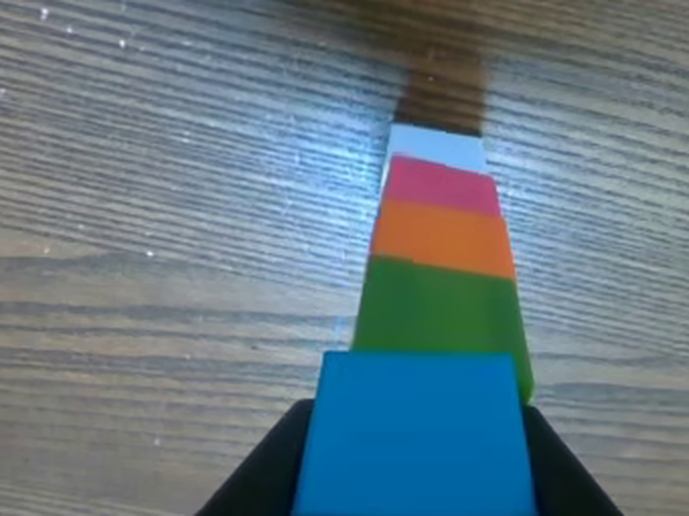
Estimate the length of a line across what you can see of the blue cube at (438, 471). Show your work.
Real size ≈ 2.6 cm
Edge pixels: (300, 471), (529, 471)
Size in the image = 529 - 300 = 229 px
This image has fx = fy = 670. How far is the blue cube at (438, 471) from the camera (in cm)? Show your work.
Distance from the camera = focal length * real size / size in the image = 670 * 2.6 / 229 = 7.6 cm
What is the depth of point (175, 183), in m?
0.193
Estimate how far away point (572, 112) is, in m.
0.179
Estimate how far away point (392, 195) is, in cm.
13.6
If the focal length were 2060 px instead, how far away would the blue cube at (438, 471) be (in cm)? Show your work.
Distance from the camera = focal length * real size / size in the image = 2060 * 2.6 / 229 = 23.4 cm
